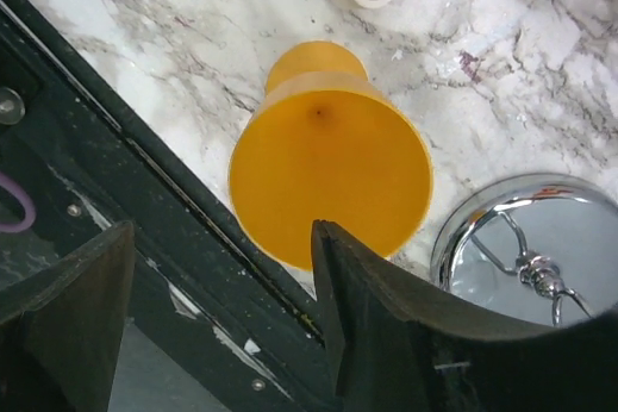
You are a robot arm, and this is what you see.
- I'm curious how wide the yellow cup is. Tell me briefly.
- Maybe 0.079 m.
